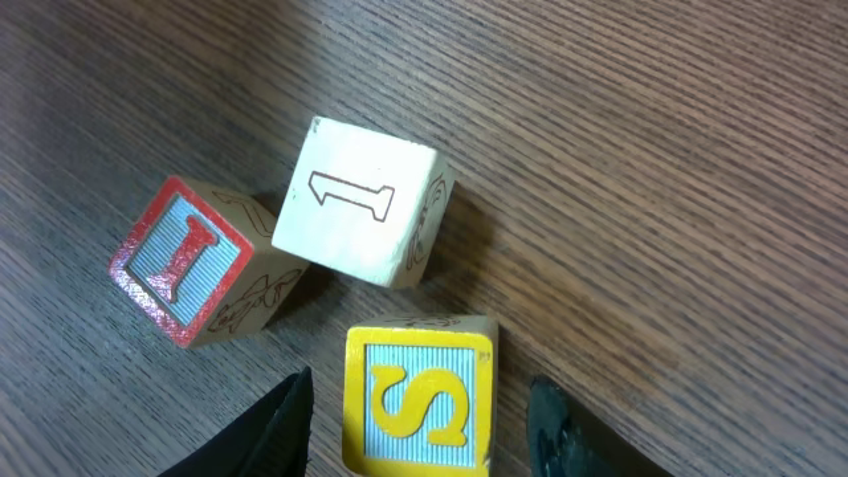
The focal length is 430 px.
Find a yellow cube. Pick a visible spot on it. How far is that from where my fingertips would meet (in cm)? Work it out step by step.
Where the fingertips would meet: at (418, 395), depth ≈ 9.5 cm
Yellow cube: at (422, 358), depth ≈ 8.3 cm
Forward = object depth - fingertip depth = 8.3 - 9.5 = -1.2 cm
Right of the fingertips ≈ 0.1 cm
Down from the fingertips ≈ -1.1 cm
Total distance = √(forward² + right² + down²) = √((-1.2)² + 0.1² + (-1.1)²) = 1.6 cm
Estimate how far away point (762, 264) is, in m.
0.10
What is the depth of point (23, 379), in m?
0.14
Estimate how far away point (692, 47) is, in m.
0.11
